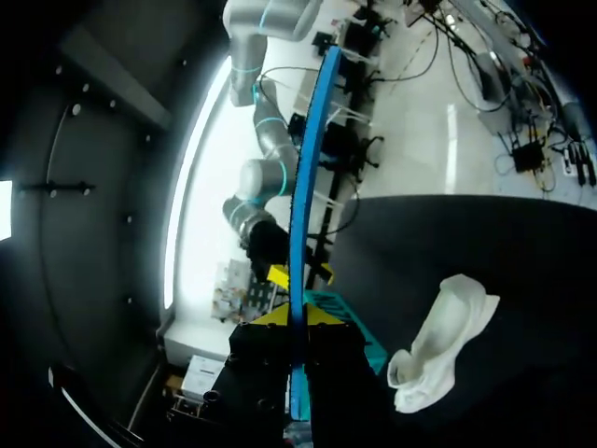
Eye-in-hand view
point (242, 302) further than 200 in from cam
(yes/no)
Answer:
no
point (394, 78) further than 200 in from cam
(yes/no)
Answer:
no
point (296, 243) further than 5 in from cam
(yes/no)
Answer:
no
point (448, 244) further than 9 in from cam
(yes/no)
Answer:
yes
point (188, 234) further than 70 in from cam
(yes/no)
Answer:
yes
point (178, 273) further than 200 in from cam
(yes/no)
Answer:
no
